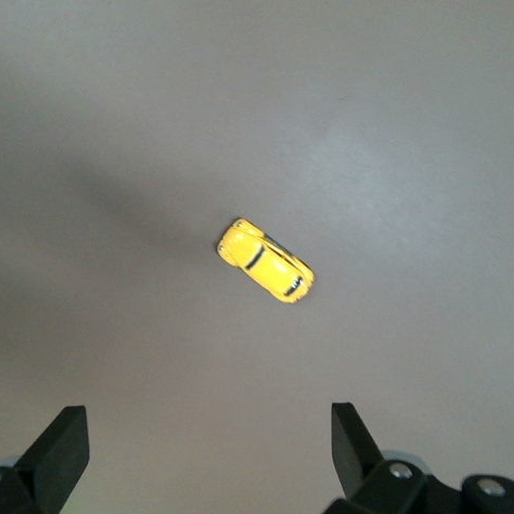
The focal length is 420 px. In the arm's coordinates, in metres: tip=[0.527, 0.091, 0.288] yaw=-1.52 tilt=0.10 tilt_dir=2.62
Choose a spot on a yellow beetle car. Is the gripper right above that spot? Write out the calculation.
Yellow beetle car: pixel (243, 246)
Going straight down, the gripper lands at: (238, 267)
Offset right in the image ≈ 0.005 m
Offset up in the image ≈ 0.021 m
Image right, in the arm's axes = (cos(yaw), sin(yaw)) = (cos(-1.52), sin(-1.52)) = (0.051, -0.999)
Image up, in the arm's axes = (-sin(yaw), cos(yaw)) = (0.999, 0.051)
Move = offset right · image right + offset up · image up = 0.005 · (0.051, -0.999) + 0.021 · (0.999, 0.051) = (0.021, -0.004) m
New position = tip + move = (0.527, 0.091) + (0.021, -0.004) = (0.548, 0.087) m
Length of the move = √(0.021² + (-0.004)²) = 0.021 m
Lined up (within 0.02 m)? 0.021 ≥ 0.02, so no
